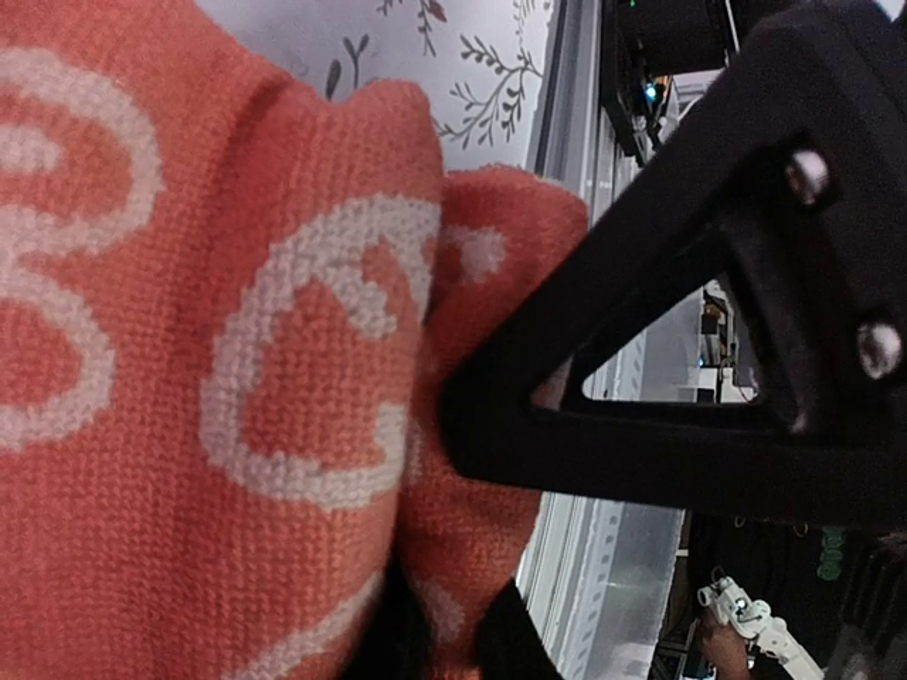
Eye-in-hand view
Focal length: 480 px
| the cloth at <250, 275> vertical alignment error from the gripper's centerline, hand camera | 3 inches up. |
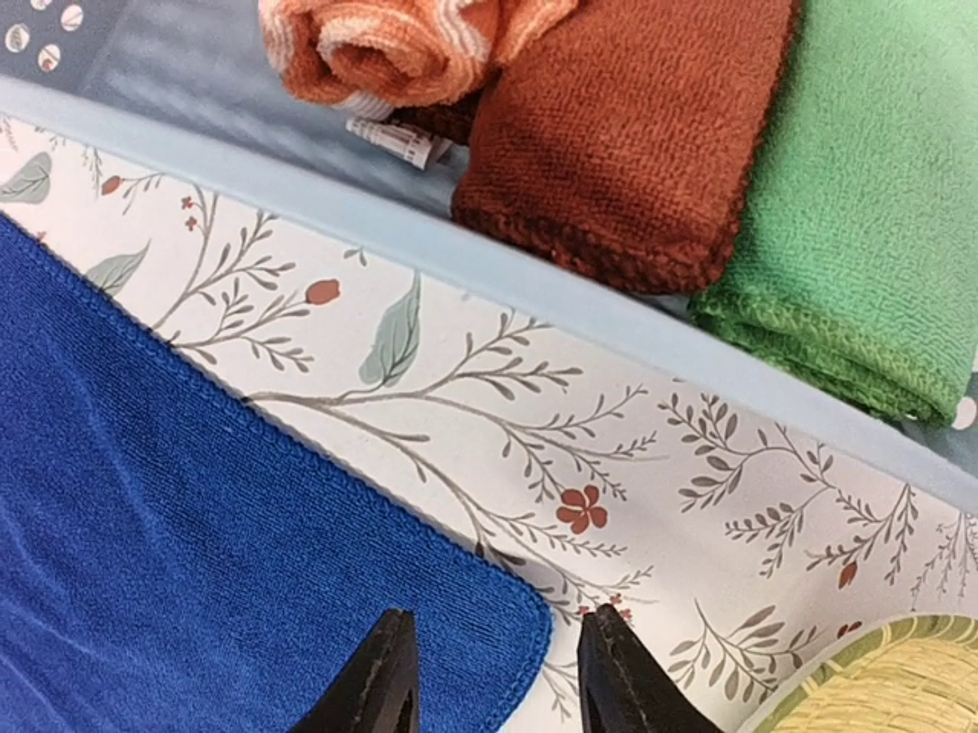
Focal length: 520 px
| the orange towel at <361, 57> vertical alignment error from the gripper's centerline, hand camera | 4 inches up. |
